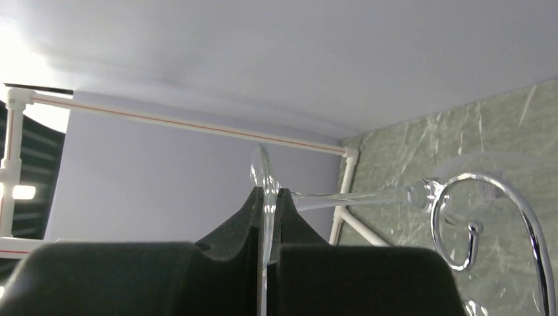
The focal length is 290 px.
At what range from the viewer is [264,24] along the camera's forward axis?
393 millimetres

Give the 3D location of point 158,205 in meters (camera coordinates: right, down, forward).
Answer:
(-0.392, 0.153, 0.885)

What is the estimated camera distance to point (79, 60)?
2.088 feet

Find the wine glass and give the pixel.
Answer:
[351, 196]

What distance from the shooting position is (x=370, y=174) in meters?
0.816

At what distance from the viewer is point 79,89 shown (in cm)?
87.2

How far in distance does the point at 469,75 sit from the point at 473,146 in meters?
0.140

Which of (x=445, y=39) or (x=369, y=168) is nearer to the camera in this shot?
(x=445, y=39)

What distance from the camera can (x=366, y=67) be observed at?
1.551ft

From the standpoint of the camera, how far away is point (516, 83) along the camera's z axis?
43.5 cm

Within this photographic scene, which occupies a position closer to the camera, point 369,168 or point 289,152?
point 369,168

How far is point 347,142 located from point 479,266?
0.600 metres

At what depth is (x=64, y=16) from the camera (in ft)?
1.485

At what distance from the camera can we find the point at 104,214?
85.0 cm

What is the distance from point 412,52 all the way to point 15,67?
95.9cm

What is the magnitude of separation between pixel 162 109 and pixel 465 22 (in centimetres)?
83.0

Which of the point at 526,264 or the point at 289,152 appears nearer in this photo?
the point at 526,264

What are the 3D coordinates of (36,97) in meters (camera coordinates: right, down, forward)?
(-0.620, -0.149, 0.707)
